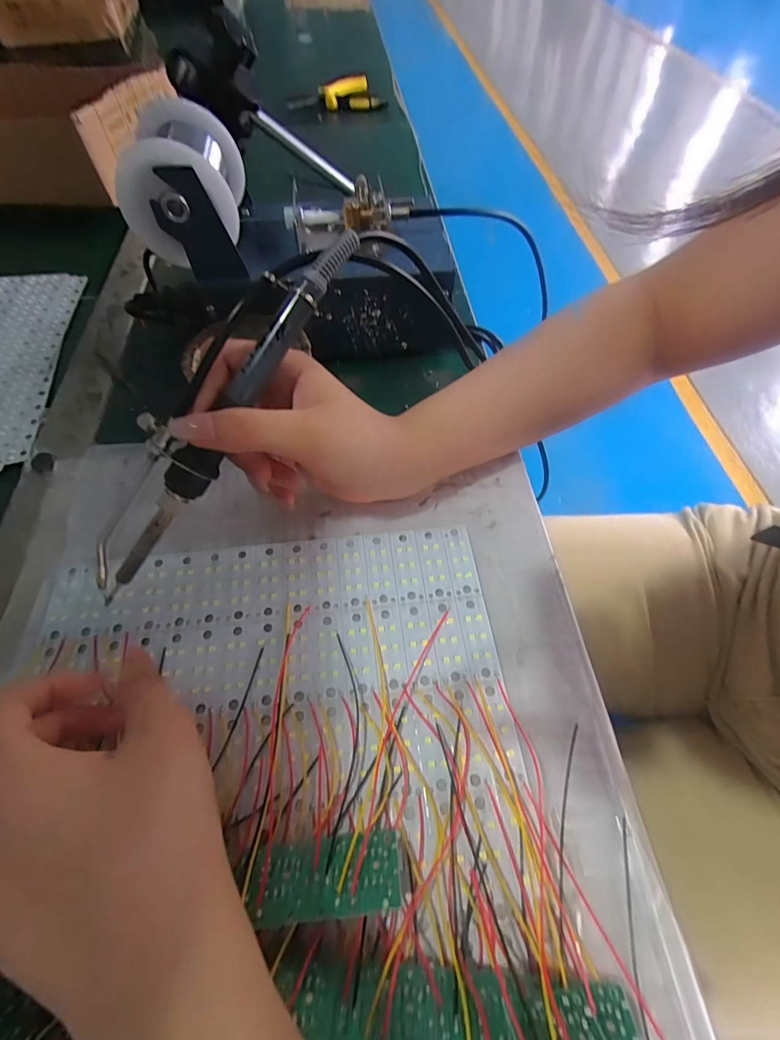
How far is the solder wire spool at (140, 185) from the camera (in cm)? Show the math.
Endpoints: (180, 97), (180, 267)
Real size ≈ 10.6 cm
Size in the image = 267 - 97 = 170 px
Focal length ≈ 430 px
Distance from the camera = focal length × real size / size in the image = 430 × 10.6 / 170 = 26.8 cm
